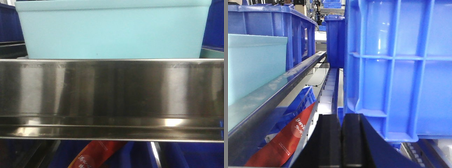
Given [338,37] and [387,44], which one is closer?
[387,44]

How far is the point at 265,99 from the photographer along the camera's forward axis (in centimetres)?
25.6

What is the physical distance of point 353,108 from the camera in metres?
0.215

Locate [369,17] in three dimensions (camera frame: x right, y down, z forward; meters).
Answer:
(0.029, -0.059, 0.170)

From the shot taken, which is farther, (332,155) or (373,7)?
(373,7)

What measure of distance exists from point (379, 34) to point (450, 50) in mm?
74

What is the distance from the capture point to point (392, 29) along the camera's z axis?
0.172m

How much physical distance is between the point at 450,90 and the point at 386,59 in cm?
8.3

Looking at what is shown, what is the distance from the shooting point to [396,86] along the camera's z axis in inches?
7.37

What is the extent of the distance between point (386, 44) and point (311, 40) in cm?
58.2

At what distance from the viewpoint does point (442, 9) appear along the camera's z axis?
0.168 m

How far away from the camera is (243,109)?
22.0 cm

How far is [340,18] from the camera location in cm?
55.7

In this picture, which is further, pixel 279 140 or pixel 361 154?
pixel 279 140

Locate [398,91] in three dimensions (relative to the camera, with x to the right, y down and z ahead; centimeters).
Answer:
(6.5, 1.4, 19.0)

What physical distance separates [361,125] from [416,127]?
0.408 ft

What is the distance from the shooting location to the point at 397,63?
0.591 ft

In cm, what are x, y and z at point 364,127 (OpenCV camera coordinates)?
(1.3, 2.7, 9.3)

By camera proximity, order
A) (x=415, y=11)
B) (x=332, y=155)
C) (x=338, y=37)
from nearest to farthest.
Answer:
(x=332, y=155), (x=415, y=11), (x=338, y=37)

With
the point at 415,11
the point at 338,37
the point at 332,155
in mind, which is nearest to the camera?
the point at 332,155

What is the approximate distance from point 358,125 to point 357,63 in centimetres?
10.4

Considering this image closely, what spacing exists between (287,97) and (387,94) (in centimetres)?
23.0

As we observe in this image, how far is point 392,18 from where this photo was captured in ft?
0.552
